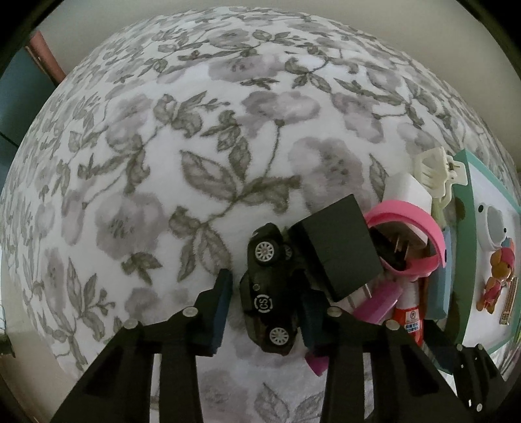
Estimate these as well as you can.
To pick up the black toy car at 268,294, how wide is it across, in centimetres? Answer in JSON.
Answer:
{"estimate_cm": 2.9}
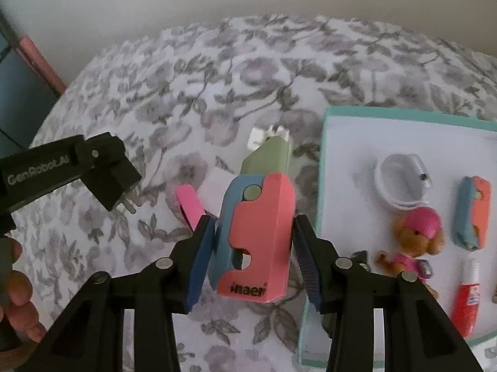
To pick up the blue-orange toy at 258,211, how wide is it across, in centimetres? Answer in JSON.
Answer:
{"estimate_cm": 3.8}
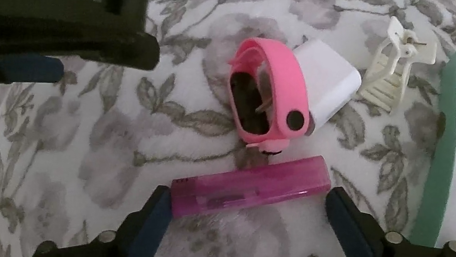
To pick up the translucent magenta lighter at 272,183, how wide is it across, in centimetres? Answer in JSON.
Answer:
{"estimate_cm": 1.9}
